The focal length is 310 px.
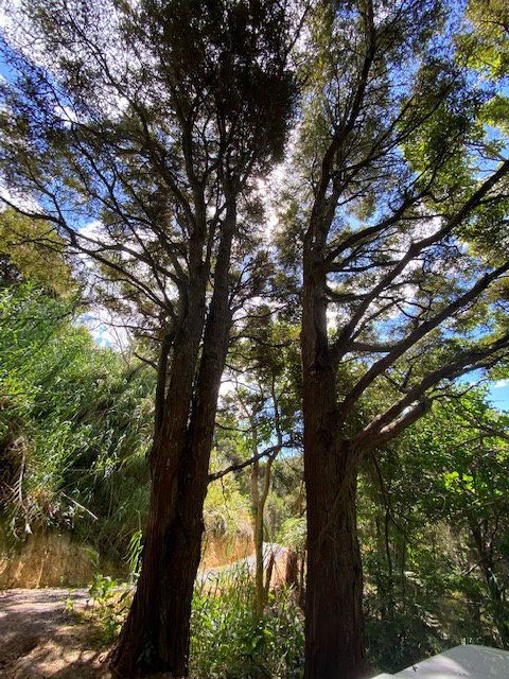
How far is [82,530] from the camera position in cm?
369

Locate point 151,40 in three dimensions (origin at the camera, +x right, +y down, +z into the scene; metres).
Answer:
(-1.00, -2.90, 3.01)

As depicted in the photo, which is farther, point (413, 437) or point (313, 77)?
point (413, 437)

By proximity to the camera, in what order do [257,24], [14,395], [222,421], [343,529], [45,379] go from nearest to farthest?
[343,529] → [257,24] → [14,395] → [45,379] → [222,421]

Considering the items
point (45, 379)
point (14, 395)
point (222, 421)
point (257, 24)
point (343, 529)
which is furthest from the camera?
point (222, 421)

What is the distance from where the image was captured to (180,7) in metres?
2.71

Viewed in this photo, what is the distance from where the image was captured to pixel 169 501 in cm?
209

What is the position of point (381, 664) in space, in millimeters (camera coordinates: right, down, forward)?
(1197, 3071, 2924)

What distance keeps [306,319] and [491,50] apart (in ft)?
11.1

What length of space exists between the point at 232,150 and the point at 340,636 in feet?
14.5

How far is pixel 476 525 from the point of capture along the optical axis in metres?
4.90

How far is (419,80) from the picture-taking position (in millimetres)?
3170

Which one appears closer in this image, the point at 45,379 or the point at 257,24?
the point at 257,24

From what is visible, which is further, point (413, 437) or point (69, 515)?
point (413, 437)

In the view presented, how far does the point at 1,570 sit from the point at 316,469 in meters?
3.22

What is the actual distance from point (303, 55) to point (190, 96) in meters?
1.38

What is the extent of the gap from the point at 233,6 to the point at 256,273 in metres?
2.67

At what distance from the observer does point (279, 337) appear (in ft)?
15.0

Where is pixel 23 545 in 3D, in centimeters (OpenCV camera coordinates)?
(-237, 212, 318)

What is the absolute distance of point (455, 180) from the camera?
3.27 meters

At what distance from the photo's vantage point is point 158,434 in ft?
7.55

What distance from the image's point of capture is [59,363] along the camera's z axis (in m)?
4.45

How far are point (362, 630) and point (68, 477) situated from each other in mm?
3615
